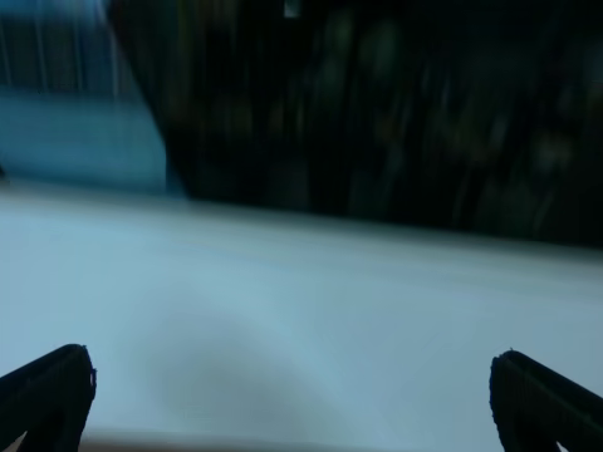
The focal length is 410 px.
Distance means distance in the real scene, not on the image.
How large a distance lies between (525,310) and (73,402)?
1.777ft

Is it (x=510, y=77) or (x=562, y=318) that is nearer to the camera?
(x=510, y=77)

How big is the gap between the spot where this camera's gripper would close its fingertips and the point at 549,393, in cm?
5.2

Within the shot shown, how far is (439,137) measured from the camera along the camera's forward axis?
448mm

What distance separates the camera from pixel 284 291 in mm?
491

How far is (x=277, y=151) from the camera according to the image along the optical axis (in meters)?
0.45

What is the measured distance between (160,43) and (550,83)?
15.76 inches

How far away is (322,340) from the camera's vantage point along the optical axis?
0.52 metres

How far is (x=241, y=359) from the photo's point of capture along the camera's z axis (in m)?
0.54

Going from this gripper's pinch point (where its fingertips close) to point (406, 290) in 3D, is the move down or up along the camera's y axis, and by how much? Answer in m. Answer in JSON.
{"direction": "down", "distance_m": 0.044}

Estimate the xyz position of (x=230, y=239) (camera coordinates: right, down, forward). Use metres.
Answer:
(-0.083, 0.015, 0.473)

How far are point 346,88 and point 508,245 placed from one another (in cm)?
28.5

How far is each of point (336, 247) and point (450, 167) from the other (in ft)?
0.52

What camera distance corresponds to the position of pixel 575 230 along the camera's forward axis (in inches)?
19.75

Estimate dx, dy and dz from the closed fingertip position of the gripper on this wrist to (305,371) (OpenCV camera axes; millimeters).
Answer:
(8, 161, 451)

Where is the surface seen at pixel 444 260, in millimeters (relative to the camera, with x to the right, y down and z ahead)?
(173, 42, 498)

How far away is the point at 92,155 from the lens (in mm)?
444

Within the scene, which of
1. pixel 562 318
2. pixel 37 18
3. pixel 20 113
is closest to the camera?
pixel 37 18

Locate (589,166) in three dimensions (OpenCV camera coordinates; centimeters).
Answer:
(32.8, -6.8, 46.5)

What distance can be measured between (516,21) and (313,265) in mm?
325

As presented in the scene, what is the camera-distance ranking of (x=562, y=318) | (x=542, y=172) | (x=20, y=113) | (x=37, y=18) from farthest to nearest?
(x=562, y=318)
(x=542, y=172)
(x=20, y=113)
(x=37, y=18)

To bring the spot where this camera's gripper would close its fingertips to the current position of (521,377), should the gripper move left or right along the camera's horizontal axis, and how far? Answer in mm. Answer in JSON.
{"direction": "right", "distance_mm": 48}

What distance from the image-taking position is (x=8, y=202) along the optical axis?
452 millimetres

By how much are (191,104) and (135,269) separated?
0.671 ft

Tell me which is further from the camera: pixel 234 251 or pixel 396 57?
pixel 234 251

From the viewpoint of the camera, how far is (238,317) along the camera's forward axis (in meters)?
0.51

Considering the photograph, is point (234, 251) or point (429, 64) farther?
point (234, 251)
